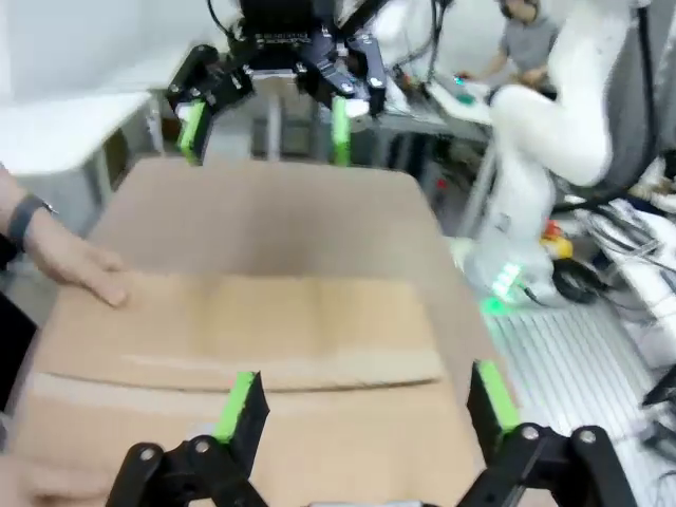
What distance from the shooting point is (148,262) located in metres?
0.50

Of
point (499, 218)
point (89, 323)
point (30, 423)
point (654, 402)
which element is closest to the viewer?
point (30, 423)

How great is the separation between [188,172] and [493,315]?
65.6 cm

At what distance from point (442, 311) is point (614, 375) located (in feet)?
1.47

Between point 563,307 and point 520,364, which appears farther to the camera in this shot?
point 563,307

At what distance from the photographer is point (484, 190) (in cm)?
172.8

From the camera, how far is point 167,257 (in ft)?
1.68

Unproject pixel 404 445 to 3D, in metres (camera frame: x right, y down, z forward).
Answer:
(0.045, 0.128, 0.240)

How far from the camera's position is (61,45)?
1392 mm

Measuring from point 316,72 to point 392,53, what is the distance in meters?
1.49

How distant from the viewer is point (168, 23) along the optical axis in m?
2.30

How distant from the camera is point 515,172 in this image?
0.63 meters

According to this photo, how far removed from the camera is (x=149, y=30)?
7.504ft

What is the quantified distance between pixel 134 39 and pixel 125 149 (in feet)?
2.75

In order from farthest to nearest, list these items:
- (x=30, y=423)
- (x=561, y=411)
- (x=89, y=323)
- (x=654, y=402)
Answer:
1. (x=561, y=411)
2. (x=654, y=402)
3. (x=89, y=323)
4. (x=30, y=423)

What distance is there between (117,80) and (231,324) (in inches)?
75.71

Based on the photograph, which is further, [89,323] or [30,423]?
[89,323]

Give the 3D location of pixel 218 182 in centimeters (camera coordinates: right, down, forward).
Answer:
(-22.4, -14.5, 68.6)

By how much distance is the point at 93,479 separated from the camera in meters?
0.18

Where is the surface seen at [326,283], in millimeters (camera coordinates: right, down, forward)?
(-10, 23, 362)

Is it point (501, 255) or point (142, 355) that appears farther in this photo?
point (501, 255)

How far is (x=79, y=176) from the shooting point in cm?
154.7

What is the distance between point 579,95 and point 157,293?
2.075 feet
